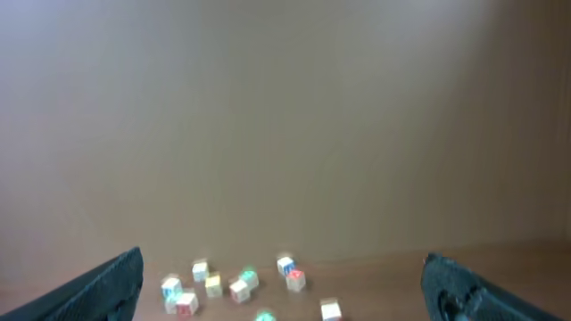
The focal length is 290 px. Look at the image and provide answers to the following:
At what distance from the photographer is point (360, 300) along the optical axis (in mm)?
535

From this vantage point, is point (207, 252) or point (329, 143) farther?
point (207, 252)

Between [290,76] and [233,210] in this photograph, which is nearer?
[290,76]

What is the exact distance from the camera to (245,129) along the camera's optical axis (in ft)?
2.083

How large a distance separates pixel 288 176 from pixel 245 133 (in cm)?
13.4

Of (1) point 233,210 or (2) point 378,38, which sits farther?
(1) point 233,210

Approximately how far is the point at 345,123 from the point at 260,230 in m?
0.316

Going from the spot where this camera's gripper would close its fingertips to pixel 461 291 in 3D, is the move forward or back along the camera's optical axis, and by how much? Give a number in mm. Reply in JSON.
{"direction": "back", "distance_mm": 21}

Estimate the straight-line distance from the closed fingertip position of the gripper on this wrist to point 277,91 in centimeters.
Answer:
54.5

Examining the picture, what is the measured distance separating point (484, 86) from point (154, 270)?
866mm

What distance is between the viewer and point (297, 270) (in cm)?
61.0

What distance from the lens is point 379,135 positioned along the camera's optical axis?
612 millimetres

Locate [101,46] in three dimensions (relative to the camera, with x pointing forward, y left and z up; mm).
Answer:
(619, 392, 245)

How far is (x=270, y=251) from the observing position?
0.698 meters

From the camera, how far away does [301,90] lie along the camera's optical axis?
1.983 feet

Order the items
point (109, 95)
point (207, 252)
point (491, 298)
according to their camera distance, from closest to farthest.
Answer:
point (491, 298)
point (109, 95)
point (207, 252)

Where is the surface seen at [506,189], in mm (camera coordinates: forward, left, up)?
(614, -479, -63)

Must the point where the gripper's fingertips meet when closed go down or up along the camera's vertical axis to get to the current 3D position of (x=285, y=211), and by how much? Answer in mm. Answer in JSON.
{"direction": "down", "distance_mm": 85}

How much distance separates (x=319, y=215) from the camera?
666 mm

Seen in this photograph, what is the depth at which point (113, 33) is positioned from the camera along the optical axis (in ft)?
2.004

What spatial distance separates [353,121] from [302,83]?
13.4cm

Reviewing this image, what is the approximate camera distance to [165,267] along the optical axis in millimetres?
736

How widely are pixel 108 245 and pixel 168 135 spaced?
34.3 cm

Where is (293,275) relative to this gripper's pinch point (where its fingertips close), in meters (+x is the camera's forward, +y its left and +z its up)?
(0.507, -0.024, -0.205)

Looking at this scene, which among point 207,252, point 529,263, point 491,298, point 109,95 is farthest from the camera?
point 207,252

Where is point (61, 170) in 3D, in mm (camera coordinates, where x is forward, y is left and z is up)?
(702, 543, -26)

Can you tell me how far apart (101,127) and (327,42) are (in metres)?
0.541
